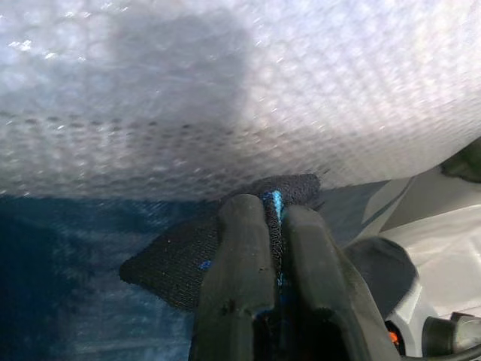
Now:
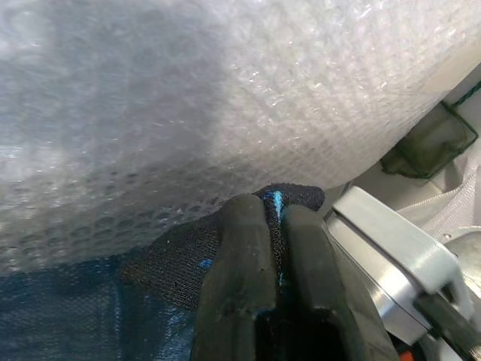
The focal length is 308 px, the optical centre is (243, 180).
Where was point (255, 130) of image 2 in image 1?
[371, 112]
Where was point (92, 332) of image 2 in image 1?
hidden
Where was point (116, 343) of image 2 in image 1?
hidden
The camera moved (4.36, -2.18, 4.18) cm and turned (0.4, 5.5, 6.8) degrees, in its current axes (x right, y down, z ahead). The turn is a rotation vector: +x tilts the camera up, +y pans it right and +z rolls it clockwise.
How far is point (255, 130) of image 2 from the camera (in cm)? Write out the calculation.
Same point in image 1: (371, 112)
Lens distortion: small
With the camera's turn undone = (371, 112) rotated by (-0.4, -5.5, -6.8) degrees = (329, 104)
Shift in x = 329 - 255 = 74 px
Pixels from centre = 329 - 243 = 86 px
Depth = (focal length · move right - pixels from centre · move ahead) / shift = (308 · 4.36 - 86 · 4.18) / 74 = (1342.88 - 359.48) / 74 = 983.4 / 74 = 13.3 cm
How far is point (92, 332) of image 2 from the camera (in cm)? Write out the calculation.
Same point in image 1: hidden, so can't triangulate
Depth by eye ≈ 18.4 cm
